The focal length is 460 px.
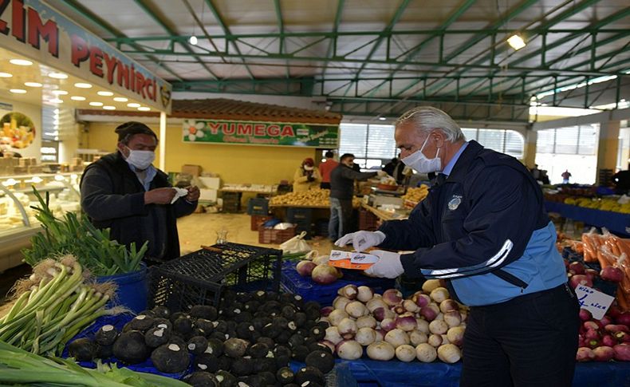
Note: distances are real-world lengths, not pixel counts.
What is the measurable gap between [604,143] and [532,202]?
2025 centimetres

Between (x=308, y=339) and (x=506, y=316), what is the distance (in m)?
0.98

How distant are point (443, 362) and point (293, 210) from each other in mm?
8081

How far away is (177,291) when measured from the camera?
2.43m

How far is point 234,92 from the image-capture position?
20.8 metres

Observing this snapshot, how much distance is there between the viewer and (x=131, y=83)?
25.2 feet

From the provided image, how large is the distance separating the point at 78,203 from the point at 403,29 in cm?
940

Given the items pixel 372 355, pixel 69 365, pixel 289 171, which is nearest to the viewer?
pixel 69 365

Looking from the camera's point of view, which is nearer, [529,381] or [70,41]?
[529,381]

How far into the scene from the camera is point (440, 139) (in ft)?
7.51

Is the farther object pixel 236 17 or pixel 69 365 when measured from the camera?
pixel 236 17

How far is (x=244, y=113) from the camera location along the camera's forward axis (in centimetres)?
1370

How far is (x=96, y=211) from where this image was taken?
10.4 ft

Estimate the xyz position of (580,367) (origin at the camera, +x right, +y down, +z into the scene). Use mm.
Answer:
(1610, 1053, 2797)

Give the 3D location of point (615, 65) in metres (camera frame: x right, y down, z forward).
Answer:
(10.49, -4.46, 16.14)

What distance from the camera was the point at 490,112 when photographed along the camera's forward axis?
24.2m

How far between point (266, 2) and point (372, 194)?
483 cm

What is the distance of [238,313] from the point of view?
245cm

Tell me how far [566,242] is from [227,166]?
10980mm

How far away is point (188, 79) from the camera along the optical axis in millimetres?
20750

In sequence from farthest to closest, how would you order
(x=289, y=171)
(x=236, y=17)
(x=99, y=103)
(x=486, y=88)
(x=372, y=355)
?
(x=486, y=88), (x=289, y=171), (x=236, y=17), (x=99, y=103), (x=372, y=355)

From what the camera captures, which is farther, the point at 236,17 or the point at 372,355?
the point at 236,17

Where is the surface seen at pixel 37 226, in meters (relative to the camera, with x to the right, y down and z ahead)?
(-3.78, 0.45, 6.30)
